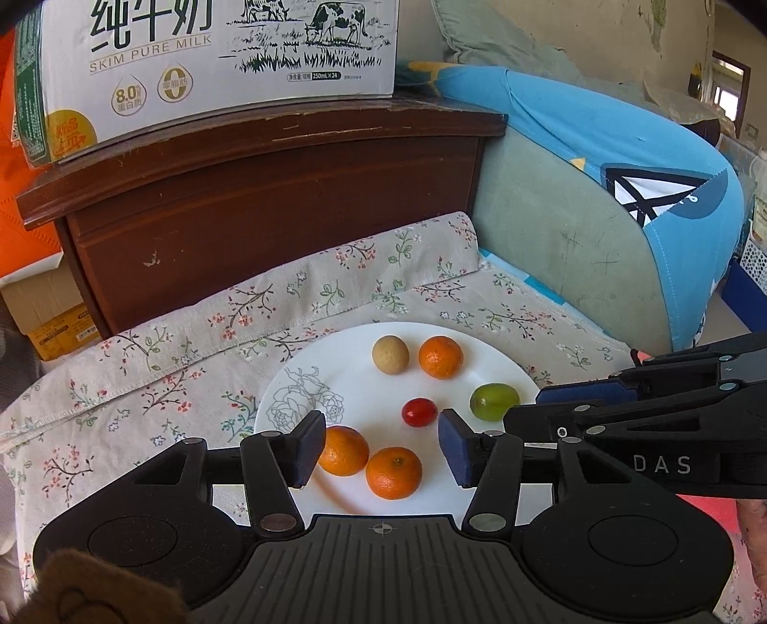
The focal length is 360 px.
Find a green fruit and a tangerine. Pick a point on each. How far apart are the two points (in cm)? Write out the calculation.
Green fruit: pixel (491, 402), depth ≈ 22.5 cm
Tangerine: pixel (440, 356), depth ≈ 25.4 cm
Difference in the image plane ≈ 4.1 cm
Depth difference = 25.4 - 22.5 = 2.9 cm
Distance = √(difference in the image plane² + depth difference²) = √(4.1² + 2.9²) = 5.0 cm
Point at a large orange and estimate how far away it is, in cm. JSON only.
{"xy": [395, 471], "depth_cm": 18.2}
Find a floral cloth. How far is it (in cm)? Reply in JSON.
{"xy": [195, 371], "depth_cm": 26.1}
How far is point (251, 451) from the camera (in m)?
0.090
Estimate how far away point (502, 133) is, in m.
0.363
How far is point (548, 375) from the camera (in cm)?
28.6
